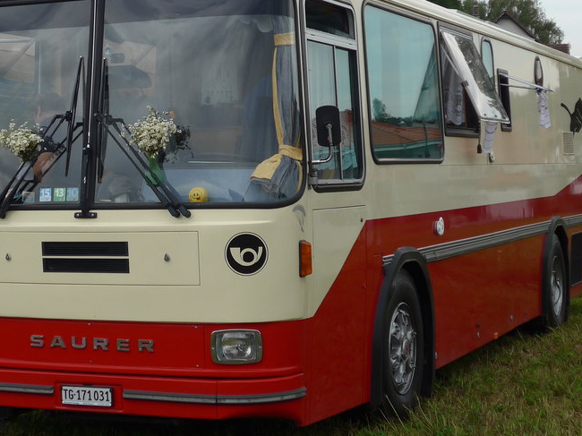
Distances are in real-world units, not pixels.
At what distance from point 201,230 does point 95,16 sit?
1.42 m

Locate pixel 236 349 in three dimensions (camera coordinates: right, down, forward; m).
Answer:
(-0.29, 0.70, 6.37)

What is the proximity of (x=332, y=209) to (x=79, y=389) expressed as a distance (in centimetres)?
175

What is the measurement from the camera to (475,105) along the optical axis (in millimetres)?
9589

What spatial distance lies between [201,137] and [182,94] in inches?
10.7

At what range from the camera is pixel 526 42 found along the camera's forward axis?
1231 centimetres

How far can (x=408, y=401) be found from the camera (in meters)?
8.11

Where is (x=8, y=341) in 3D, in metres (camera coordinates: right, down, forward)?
(-1.62, 0.71, 6.78)

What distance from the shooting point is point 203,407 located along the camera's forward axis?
6.35 meters

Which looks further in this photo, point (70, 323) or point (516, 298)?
point (516, 298)

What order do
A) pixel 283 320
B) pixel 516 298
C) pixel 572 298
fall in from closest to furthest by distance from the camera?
1. pixel 283 320
2. pixel 516 298
3. pixel 572 298

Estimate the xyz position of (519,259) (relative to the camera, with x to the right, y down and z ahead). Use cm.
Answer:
(215, 38, 1143)

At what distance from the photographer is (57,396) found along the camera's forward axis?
261 inches

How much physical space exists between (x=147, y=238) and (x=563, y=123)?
8166 millimetres

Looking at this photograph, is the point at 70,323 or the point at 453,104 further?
the point at 453,104

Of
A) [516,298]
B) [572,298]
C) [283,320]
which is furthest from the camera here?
[572,298]

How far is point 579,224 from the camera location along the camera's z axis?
556 inches

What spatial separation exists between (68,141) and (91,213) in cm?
45

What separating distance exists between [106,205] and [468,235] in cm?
396

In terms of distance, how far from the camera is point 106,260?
6.50 meters

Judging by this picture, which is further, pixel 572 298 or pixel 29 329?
pixel 572 298

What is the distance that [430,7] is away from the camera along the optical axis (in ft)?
30.5

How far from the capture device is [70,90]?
21.8ft
